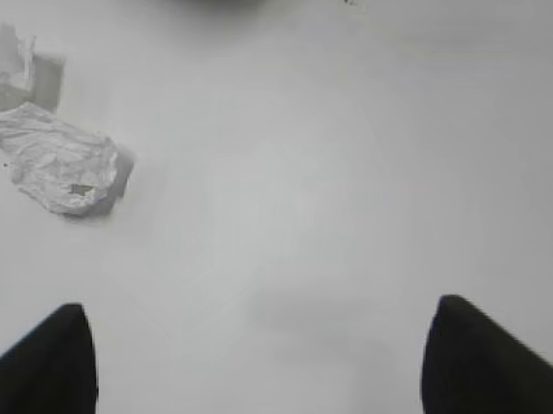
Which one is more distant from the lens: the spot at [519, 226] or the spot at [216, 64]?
The spot at [216, 64]
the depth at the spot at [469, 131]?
~0.277 meters
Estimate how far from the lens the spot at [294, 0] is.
~0.310 meters
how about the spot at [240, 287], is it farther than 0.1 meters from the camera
Yes
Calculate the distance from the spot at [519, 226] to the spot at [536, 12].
~0.096 meters
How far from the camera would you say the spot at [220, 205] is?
~0.293 meters
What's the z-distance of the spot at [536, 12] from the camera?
~0.284 meters
